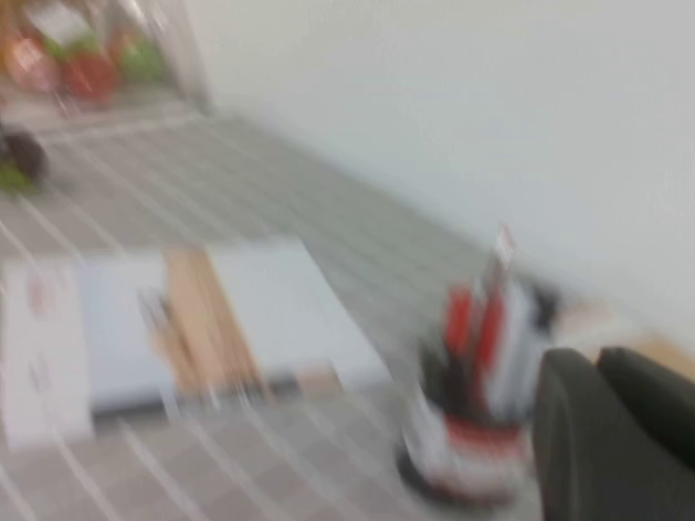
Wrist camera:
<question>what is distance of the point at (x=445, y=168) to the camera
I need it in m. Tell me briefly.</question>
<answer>Roughly 0.676m.</answer>
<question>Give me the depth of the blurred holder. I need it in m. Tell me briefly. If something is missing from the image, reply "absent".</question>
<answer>The blurred holder sits about 0.360m away.</answer>
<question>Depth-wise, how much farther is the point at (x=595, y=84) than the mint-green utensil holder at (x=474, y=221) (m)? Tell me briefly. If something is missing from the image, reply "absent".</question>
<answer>absent</answer>
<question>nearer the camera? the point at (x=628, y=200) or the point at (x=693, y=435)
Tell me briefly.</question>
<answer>the point at (x=693, y=435)</answer>
